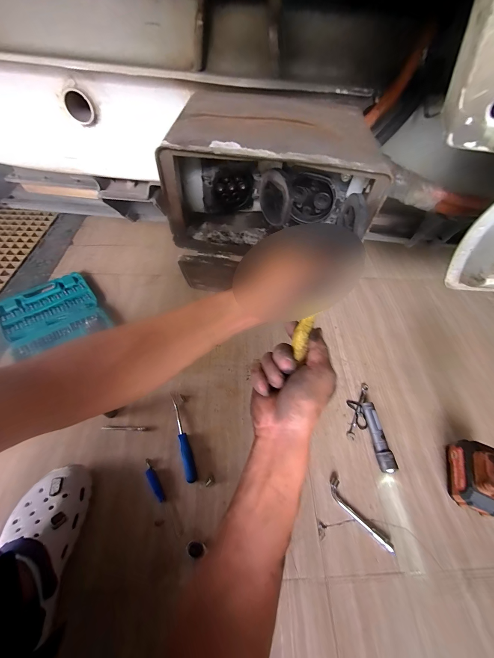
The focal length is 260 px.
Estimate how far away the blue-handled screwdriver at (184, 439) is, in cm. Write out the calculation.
Opposite edges: (173, 396), (191, 484)
Real size parallel to the image plane ≈ 20.1 cm
Size in pixels = sqrt((191 - 173)^2 + (484 - 396)^2) = 90 px
Depth = focal length * real size / size in pixels = 260 * 20.1 / 90 = 58.1 cm
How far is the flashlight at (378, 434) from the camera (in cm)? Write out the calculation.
Opposite edges: (365, 401), (391, 473)
Real size parallel to the image plane ≈ 17.7 cm
Size in pixels = sqrt((391 - 365)^2 + (473 - 401)^2) = 77 px
Depth = focal length * real size / size in pixels = 260 * 17.7 / 77 = 59.8 cm
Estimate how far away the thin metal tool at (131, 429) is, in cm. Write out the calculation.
Opposite edges: (101, 428), (153, 429)
Real size parallel to the image plane ≈ 12.1 cm
Size in pixels = sqrt((153 - 101)^2 + (429 - 428)^2) = 52 px
Depth = focal length * real size / size in pixels = 260 * 12.1 / 52 = 60.5 cm
